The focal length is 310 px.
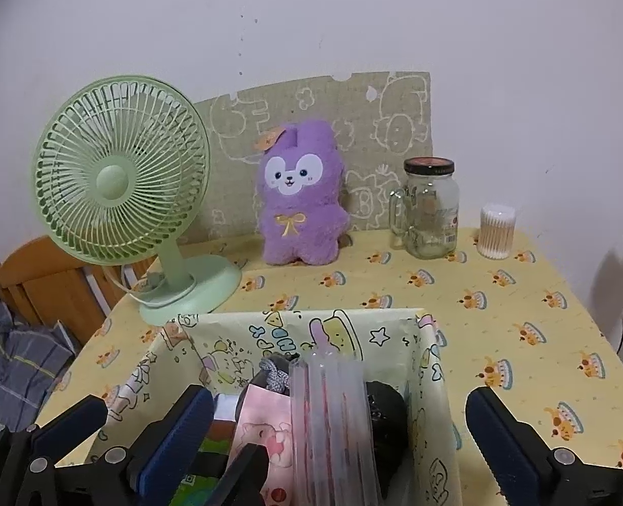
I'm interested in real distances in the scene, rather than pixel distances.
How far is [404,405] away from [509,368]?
0.432 feet

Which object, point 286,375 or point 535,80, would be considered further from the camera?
point 535,80

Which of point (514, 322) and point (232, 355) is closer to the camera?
point (232, 355)

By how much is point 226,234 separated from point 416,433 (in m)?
0.531

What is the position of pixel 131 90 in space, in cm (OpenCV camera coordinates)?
(-18.8, -17.5, 25.5)

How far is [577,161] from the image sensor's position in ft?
1.396

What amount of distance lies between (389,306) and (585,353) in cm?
24.0

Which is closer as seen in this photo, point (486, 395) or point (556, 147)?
point (486, 395)

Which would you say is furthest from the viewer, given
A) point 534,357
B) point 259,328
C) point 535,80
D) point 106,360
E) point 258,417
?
point 535,80

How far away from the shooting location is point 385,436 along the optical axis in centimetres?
17.3

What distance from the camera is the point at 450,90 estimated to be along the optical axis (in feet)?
1.419

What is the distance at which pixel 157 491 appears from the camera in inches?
2.33

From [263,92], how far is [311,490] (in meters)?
0.534

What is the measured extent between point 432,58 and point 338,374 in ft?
1.612

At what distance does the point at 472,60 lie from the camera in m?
0.399

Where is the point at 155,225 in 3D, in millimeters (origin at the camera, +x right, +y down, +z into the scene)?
(-176, -36, 324)

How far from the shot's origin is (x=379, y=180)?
52.3cm

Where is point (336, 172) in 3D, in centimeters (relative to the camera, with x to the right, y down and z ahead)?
(3.6, -12.0, 45.5)

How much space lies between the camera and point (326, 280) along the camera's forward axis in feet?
1.416

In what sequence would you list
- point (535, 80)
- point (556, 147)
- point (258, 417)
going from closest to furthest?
point (258, 417)
point (535, 80)
point (556, 147)

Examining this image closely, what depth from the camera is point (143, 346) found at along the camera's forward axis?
362mm

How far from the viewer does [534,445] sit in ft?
0.187

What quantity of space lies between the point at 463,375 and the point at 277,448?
0.611ft
